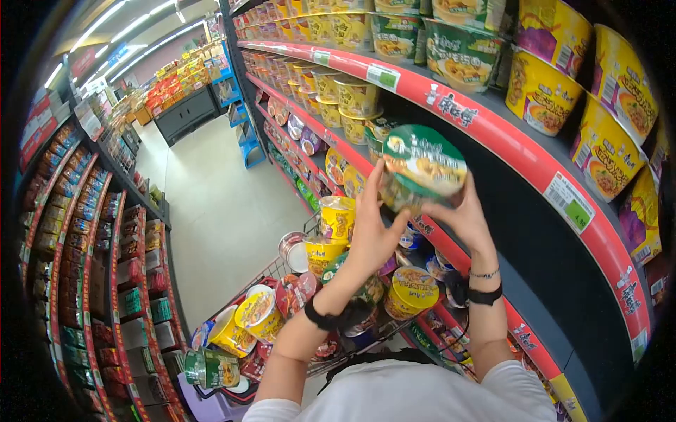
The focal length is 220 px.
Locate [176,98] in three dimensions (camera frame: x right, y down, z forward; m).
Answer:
(-2.146, -1.426, 1.833)

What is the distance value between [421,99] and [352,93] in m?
0.251

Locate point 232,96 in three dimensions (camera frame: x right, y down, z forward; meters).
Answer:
(-0.922, -0.930, 1.413)

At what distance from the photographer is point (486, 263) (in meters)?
0.273

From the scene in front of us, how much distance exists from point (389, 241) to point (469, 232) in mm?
125

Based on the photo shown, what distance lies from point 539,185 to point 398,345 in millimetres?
1202

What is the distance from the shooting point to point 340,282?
0.909ft

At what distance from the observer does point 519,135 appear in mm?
199

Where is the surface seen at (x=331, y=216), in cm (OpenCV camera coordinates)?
(-4.2, 1.7, 62.7)

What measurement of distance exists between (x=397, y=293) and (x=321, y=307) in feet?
0.847

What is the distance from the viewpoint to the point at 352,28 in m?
0.338

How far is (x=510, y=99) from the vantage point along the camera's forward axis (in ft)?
0.732

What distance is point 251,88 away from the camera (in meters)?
1.320

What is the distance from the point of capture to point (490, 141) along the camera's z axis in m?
0.233

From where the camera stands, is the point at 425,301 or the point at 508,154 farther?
the point at 425,301

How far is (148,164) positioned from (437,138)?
3285mm

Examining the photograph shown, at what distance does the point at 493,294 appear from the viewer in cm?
27.2

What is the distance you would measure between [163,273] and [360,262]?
5.830 feet

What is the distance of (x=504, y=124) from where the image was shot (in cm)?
21.2
